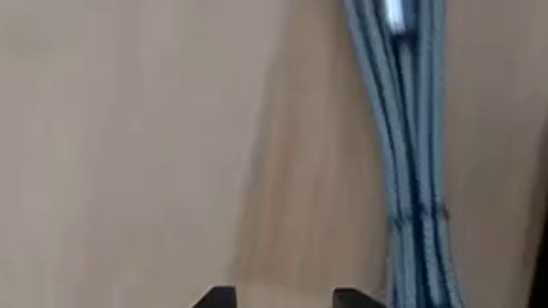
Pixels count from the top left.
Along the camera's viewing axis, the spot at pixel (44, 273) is 0.188 m out.
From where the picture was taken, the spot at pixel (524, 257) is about 0.203 m away.
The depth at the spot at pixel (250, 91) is 0.198 m.
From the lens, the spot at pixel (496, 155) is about 0.204 m away.
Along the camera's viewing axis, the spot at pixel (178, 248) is 0.192 m out.
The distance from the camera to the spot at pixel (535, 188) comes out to 0.205 m.
